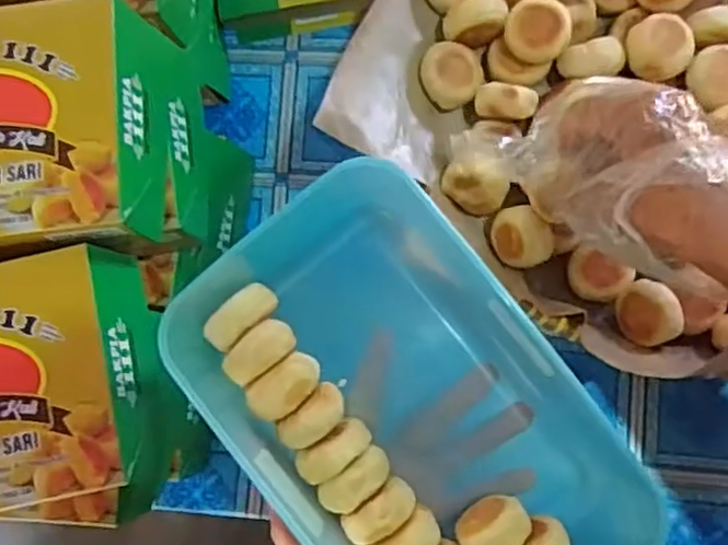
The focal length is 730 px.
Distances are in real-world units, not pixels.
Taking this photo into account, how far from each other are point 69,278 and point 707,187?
312 millimetres

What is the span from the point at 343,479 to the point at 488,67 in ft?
0.939

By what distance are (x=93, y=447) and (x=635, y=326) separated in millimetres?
316

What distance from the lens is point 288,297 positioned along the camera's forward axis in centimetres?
40.5

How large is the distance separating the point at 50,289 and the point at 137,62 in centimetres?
13.2

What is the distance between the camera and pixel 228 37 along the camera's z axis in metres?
0.595

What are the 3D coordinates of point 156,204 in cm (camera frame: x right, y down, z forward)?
(-11.5, -3.7, 40.7)

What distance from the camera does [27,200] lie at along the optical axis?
1.237 ft

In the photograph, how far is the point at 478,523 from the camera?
1.228ft

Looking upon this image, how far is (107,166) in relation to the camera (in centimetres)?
37.1

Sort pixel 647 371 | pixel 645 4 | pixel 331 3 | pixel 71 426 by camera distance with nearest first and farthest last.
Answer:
pixel 71 426 < pixel 647 371 < pixel 645 4 < pixel 331 3

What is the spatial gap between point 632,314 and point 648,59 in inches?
6.37

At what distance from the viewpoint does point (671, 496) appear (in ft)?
1.685

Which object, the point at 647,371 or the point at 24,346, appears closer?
the point at 24,346

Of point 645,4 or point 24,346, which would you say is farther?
point 645,4

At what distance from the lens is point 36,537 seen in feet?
4.110

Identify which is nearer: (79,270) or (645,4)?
(79,270)

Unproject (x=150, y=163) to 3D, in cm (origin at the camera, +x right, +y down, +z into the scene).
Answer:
(-11.7, -5.9, 40.5)

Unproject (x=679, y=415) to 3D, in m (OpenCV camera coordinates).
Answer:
(0.229, 0.104, 0.523)

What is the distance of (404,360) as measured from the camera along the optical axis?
0.418m

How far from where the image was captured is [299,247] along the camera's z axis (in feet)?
1.289

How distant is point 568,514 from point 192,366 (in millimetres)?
217

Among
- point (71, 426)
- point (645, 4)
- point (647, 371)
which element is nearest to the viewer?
point (71, 426)
